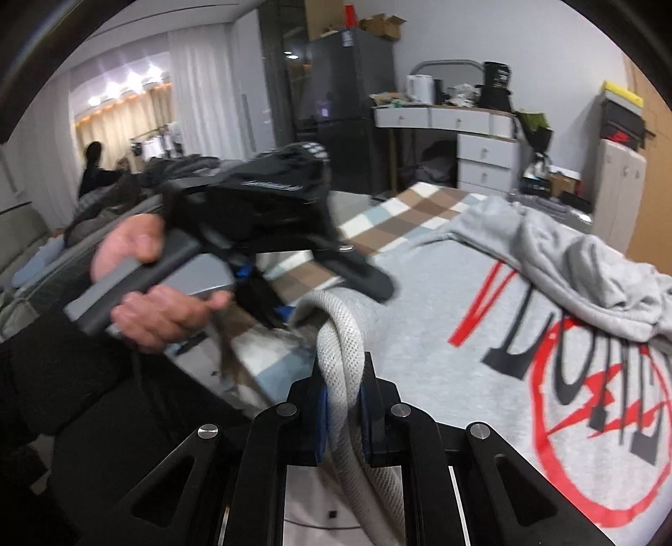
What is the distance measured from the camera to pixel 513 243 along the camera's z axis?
12.95 inches

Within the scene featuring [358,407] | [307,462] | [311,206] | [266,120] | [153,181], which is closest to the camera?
[307,462]

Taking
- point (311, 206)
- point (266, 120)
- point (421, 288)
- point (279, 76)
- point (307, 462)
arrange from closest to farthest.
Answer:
point (307, 462), point (311, 206), point (421, 288), point (279, 76), point (266, 120)

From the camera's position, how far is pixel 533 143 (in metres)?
1.01

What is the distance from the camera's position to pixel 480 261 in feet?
1.09

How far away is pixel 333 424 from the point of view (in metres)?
0.10

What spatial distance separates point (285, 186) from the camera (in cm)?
12.6

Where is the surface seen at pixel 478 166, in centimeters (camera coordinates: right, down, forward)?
(76.3, -69.4, 118.6)

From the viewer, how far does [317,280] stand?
1.072ft

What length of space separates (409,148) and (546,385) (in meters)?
2.08

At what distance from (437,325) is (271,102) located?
261.2 centimetres

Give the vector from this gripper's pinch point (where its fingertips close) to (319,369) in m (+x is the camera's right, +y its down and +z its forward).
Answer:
(-0.010, -0.004, -0.027)

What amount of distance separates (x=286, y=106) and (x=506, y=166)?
187.9 cm

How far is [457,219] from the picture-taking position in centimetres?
42.6

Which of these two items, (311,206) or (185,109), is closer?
(311,206)

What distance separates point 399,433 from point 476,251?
1.160ft

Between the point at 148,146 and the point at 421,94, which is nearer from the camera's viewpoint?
the point at 421,94

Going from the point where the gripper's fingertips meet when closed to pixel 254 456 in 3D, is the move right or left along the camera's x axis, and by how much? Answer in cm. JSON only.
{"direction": "left", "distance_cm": 2.5}

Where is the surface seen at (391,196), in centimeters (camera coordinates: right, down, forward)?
(36.5, -69.3, 181.8)

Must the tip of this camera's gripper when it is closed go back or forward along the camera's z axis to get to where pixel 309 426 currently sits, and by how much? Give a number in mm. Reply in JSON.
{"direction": "back", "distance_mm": 54}

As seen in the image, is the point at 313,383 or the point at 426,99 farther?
the point at 426,99

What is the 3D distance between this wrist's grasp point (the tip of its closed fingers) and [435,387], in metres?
0.12

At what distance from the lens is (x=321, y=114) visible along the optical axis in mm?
1696

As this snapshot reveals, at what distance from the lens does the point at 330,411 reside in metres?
0.10

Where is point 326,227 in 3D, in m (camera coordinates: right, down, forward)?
(-0.008, -0.032, 0.131)

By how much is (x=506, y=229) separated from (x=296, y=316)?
38.8cm

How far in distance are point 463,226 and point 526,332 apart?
24.0cm
